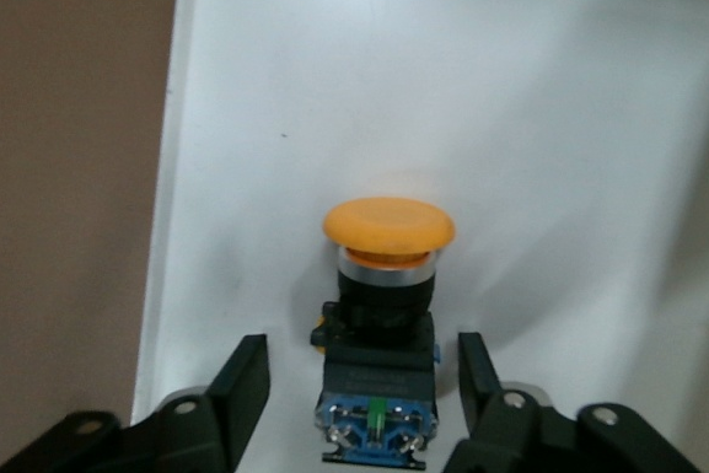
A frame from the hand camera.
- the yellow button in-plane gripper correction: right 0.6 cm, then up 4.8 cm
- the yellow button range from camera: 14.2 cm
